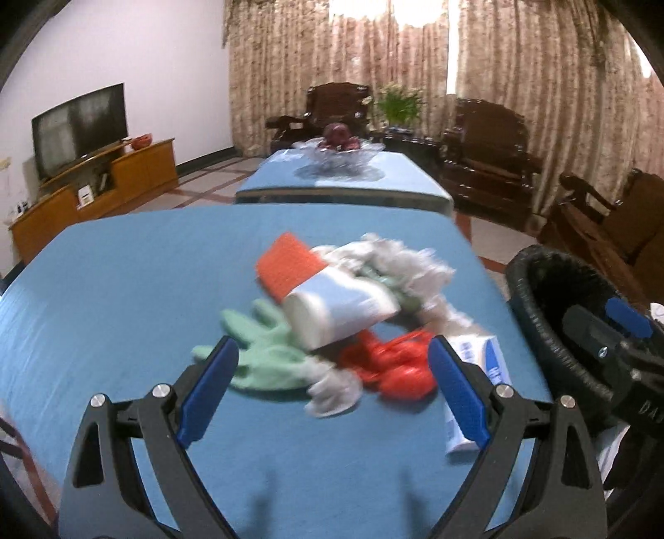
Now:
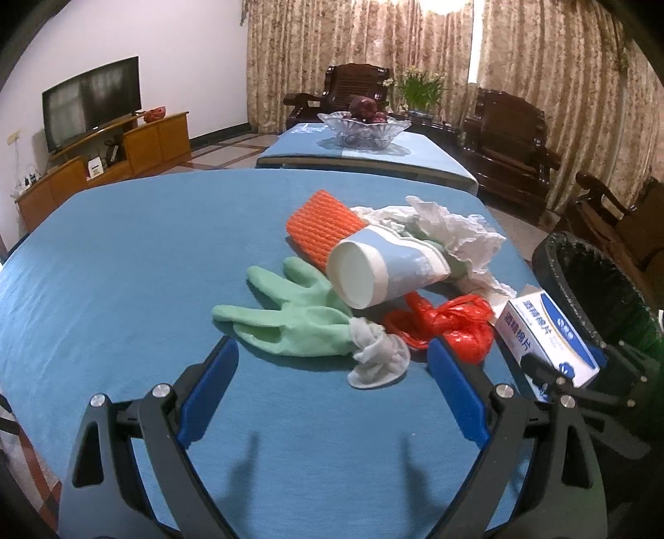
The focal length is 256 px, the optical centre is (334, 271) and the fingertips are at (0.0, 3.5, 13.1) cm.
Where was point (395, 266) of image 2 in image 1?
[340, 312]
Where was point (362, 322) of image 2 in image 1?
[314, 361]
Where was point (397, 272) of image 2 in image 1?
[342, 317]
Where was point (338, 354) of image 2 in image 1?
[295, 388]
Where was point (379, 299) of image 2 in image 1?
[328, 341]
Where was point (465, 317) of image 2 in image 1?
[409, 353]
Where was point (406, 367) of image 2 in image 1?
[358, 397]
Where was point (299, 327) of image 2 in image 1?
[262, 365]
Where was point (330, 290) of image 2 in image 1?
[289, 332]
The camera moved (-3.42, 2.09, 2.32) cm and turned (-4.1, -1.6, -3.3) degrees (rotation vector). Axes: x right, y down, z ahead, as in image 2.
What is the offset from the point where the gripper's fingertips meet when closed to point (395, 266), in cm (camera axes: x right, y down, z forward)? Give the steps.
In image 1: (340, 312)
Lens distortion: small
Corrected for the turn = (340, 312) rotated by (4.1, 1.6, 3.3) degrees = (345, 294)
Disparity in x = 345 - 395 = -50 px
Pixels from centre = 345 - 334 = 11 px
Depth = (focal length × move right - pixels from centre × move ahead) / disparity = (256 × (-3.42) - 11 × 2.32) / (-50) = (-875.52 - 25.52) / (-50) = -901.04 / (-50) = 18.0 cm
Right of the camera = (x - centre x) × depth / focal length = (395 - 334) × 18.0 / 256 = 4.3 cm
Down from the camera = (y - centre y) × depth / focal length = (266 - 271) × 18.0 / 256 = -0.4 cm
Offset = (right, down, depth) - fingertips = (4.3, -0.4, 18.0) - (0.0, 3.5, 13.1) = (4.3, -3.9, 4.9) cm
Between the fingers? no
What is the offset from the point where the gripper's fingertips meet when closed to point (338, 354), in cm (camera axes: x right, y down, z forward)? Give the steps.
In image 1: (295, 388)
Lens distortion: too large to triangulate
Estimated depth ≈ 17.7 cm
Right of the camera ≈ 0.3 cm
Down from the camera ≈ 6.0 cm
Offset = (right, down, depth) - fingertips = (0.3, 6.0, 17.7) - (0.0, 3.5, 13.1) = (0.3, 2.5, 4.6) cm
Between the fingers? no
